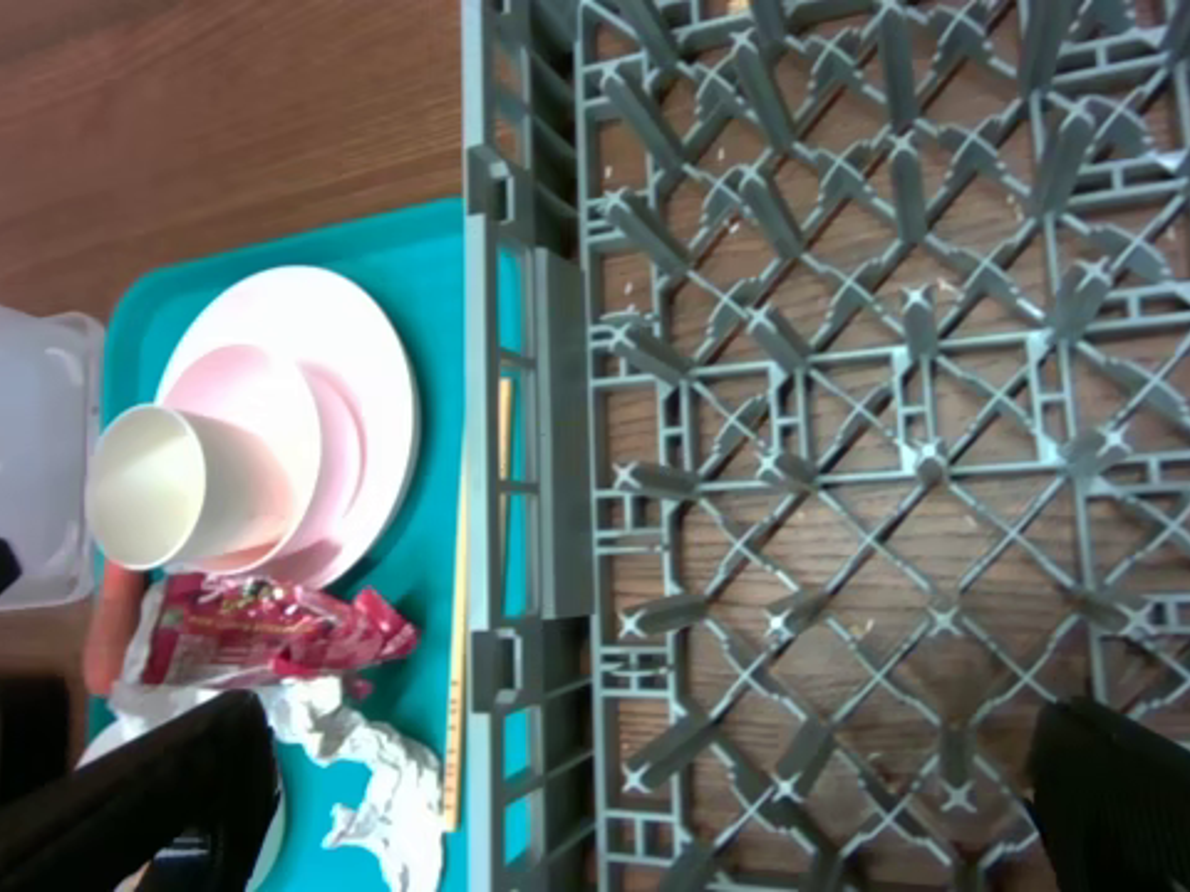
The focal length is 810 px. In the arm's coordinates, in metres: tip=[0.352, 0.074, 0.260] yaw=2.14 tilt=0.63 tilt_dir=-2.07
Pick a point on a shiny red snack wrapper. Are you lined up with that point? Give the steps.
Shiny red snack wrapper: at (249, 633)
Going straight down, the gripper lands at: (858, 594)
Offset right in the picture ≈ -0.296 m
Offset up in the picture ≈ -0.027 m
Picture right, in the arm's axes = (cos(yaw), sin(yaw)) = (cos(2.14), sin(2.14)) = (-0.539, 0.842)
Picture up, in the arm's axes = (-sin(yaw), cos(yaw)) = (-0.842, -0.539)
Move = offset right * picture right + offset up * picture up = -0.296 * (-0.539, 0.842) + (-0.027) * (-0.842, -0.539) = (0.182, -0.235) m
Goal = tip + move = (0.352, 0.074) + (0.182, -0.235) = (0.534, -0.161) m
Length of the move = sqrt(0.182^2 + (-0.235)^2) = 0.297 m
Lined up (within 0.02 m)? 0.297 >= 0.02, so no
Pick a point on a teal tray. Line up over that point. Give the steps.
Teal tray: at (397, 251)
Going straight down, the gripper lands at: (858, 594)
Offset right in the picture ≈ -0.248 m
Offset up in the picture ≈ 0.181 m
Picture right, in the arm's axes = (cos(yaw), sin(yaw)) = (cos(2.14), sin(2.14)) = (-0.539, 0.842)
Picture up, in the arm's axes = (-sin(yaw), cos(yaw)) = (-0.842, -0.539)
Move = offset right * picture right + offset up * picture up = -0.248 * (-0.539, 0.842) + 0.181 * (-0.842, -0.539) = (-0.019, -0.306) m
Goal = tip + move = (0.352, 0.074) + (-0.019, -0.306) = (0.333, -0.232) m
Length of the move = sqrt((-0.019)^2 + (-0.306)^2) = 0.307 m
Lined up to begin with (within 0.02 m)? 0.307 >= 0.02, so no
